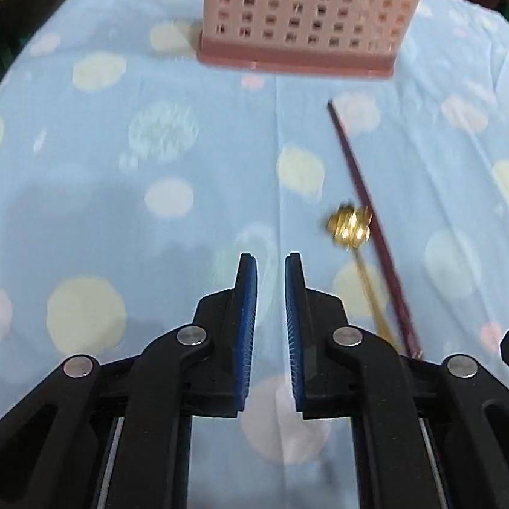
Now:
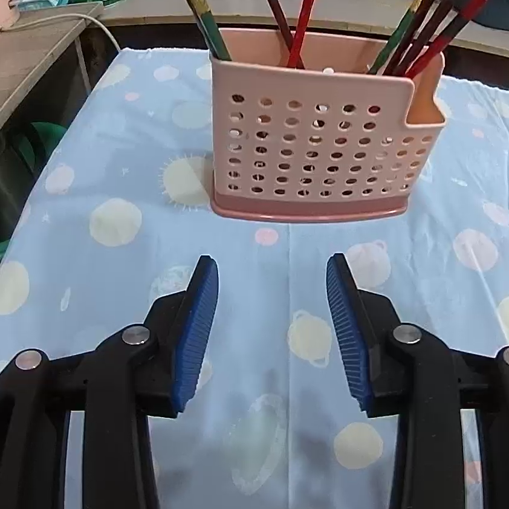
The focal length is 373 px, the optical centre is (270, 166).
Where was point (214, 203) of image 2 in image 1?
[201, 53]
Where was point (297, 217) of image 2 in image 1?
[283, 67]
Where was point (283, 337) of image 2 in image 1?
[271, 168]
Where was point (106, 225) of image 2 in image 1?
[88, 75]
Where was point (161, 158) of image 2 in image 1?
[148, 23]
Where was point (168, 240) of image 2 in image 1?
[153, 83]
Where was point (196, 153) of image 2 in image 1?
[184, 19]
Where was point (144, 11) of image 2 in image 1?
out of view
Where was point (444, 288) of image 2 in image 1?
[436, 141]
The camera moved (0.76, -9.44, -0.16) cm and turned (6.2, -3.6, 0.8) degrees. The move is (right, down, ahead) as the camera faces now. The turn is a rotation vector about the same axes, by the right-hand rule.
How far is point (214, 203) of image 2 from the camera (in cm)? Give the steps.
Match in image 1: (201, 53)
Lens distortion: too large to triangulate
Depth: about 32.0 cm
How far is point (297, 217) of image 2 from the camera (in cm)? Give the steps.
Match in image 1: (283, 67)
Lens distortion: small
Without the rotation = (283, 67) rotated by (-6.2, 3.6, -0.8) degrees = (305, 109)
Parallax in y = 109 - 217 = -108 px
Pixels from centre = 109 - 166 = -57 px
Depth = (focal length * move down - pixels from centre * move ahead) / parallax = (373 * (-9.44) - (-57) * (-0.16)) / (-108) = (-3521.12 - 9.12) / (-108) = -3530.24 / (-108) = 32.7 cm
